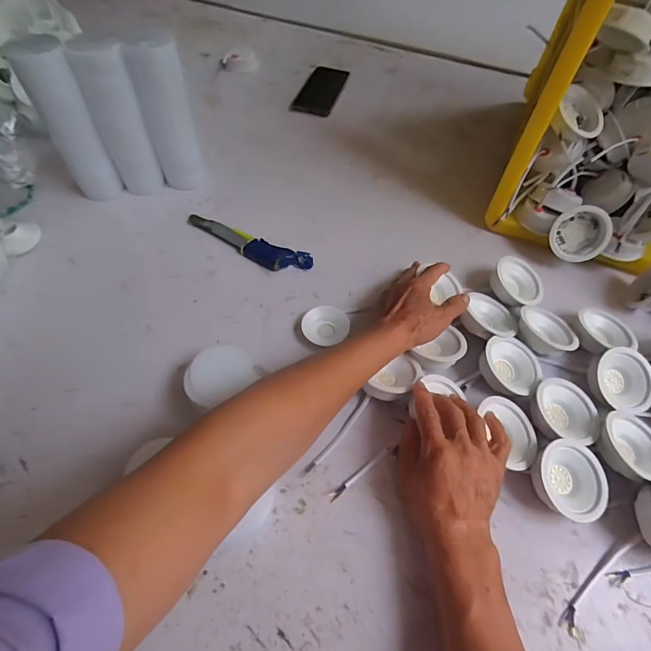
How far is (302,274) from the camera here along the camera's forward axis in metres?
0.529

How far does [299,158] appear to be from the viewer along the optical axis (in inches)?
27.07

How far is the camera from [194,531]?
0.702 feet

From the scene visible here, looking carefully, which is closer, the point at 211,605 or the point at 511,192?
the point at 211,605

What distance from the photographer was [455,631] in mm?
282

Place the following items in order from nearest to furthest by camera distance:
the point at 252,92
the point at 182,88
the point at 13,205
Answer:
the point at 182,88 < the point at 13,205 < the point at 252,92

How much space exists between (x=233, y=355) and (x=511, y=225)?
0.438 metres

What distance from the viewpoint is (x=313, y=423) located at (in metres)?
0.299

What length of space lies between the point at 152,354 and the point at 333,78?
2.299ft

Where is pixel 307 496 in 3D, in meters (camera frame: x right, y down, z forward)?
(-0.017, 0.166, 0.376)

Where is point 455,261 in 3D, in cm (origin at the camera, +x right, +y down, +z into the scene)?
(18.8, -9.2, 55.8)

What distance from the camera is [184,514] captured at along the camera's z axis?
206 millimetres

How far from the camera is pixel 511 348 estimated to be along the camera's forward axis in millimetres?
450

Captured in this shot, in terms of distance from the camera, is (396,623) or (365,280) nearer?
(396,623)

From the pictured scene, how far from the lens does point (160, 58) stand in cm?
47.9

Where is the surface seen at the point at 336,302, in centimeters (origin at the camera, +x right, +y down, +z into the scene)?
(1.4, -3.1, 50.8)

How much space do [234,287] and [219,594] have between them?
33.6cm

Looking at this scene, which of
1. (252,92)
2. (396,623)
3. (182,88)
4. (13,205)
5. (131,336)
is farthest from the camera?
(252,92)

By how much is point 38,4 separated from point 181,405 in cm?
71.6

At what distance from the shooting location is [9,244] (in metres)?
0.510

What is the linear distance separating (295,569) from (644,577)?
12.56 inches

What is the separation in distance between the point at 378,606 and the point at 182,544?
0.213 m

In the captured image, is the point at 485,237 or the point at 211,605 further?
the point at 485,237
